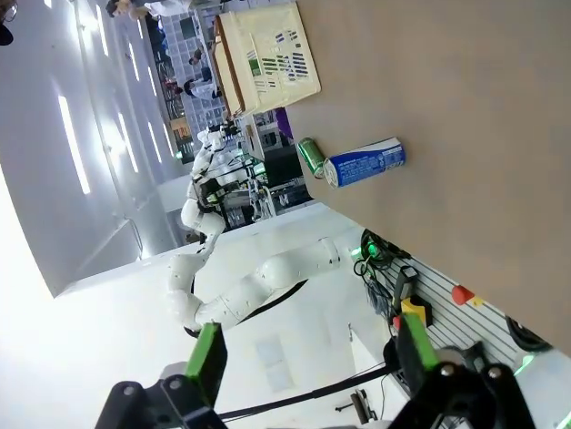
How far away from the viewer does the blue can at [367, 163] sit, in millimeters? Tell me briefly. The blue can at [367, 163] sits 505 millimeters from the camera.
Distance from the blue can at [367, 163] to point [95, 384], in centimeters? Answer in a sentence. The estimated distance from the blue can at [367, 163] to point [95, 384] is 246.7 centimeters.
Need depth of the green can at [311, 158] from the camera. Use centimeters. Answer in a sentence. The camera is separated from the green can at [311, 158] by 91.7 centimeters.
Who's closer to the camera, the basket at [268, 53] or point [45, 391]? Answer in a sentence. In this photo, of the basket at [268, 53] and point [45, 391], the one closer to the camera is the basket at [268, 53].
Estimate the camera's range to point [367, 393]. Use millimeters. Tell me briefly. Looking through the camera, point [367, 393] is about 1318 millimeters away.
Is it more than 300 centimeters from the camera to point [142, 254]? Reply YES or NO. YES
